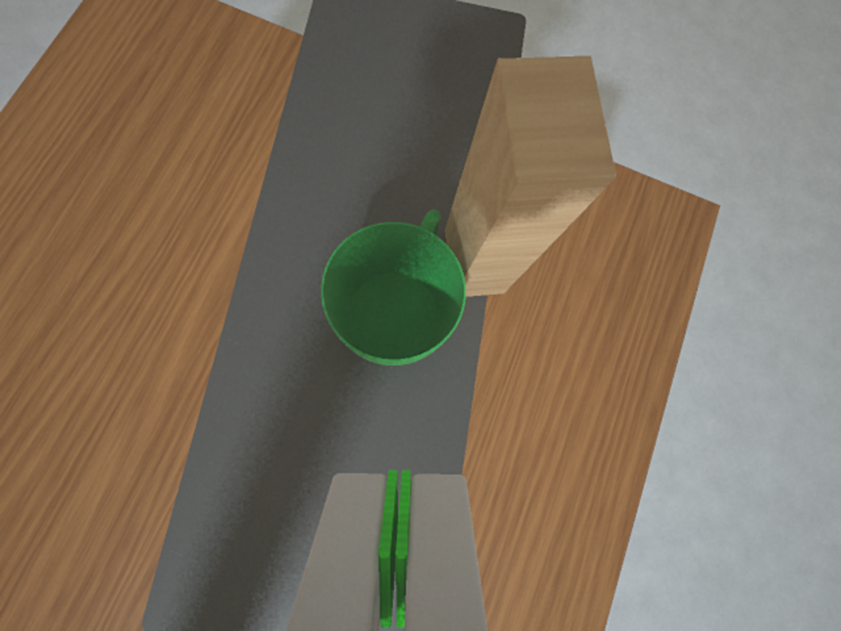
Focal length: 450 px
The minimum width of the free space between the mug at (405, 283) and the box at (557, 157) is 0.2 inches.
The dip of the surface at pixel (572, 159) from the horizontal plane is 0°.
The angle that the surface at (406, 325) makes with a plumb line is 90°.
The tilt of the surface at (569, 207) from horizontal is 90°.
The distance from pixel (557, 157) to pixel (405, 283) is 7.9 inches.
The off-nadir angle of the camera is 13°.
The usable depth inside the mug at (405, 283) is 3.2 inches.
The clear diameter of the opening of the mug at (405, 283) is 3.6 inches.
